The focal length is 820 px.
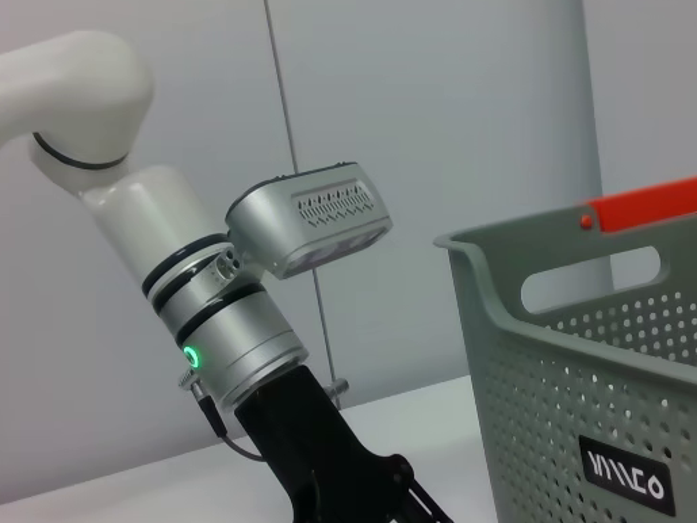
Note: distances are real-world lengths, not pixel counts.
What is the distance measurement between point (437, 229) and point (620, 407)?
0.560 metres

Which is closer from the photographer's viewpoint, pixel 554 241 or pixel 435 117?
pixel 554 241

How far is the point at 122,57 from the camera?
1.632 feet

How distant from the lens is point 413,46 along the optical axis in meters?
0.863

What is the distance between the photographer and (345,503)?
0.444 metres

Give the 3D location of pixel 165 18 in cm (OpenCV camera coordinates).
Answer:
(-17.3, -23.1, 79.1)

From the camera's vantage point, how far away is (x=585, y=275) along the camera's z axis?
3.081 feet

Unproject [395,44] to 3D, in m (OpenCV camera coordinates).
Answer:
(0.049, -0.226, 0.857)

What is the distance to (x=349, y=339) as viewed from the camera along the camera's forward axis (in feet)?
2.879

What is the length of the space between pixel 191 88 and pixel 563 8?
1.359 feet

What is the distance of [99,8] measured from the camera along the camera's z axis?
774 mm

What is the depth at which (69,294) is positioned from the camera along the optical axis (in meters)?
0.793

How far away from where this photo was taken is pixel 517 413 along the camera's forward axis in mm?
432

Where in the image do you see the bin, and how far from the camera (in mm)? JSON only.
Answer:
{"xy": [625, 405], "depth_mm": 337}

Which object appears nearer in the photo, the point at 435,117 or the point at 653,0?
the point at 653,0

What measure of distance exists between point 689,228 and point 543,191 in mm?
367

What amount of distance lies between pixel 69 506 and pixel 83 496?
0.017 meters

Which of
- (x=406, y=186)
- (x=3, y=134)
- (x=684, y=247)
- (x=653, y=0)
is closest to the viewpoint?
(x=3, y=134)
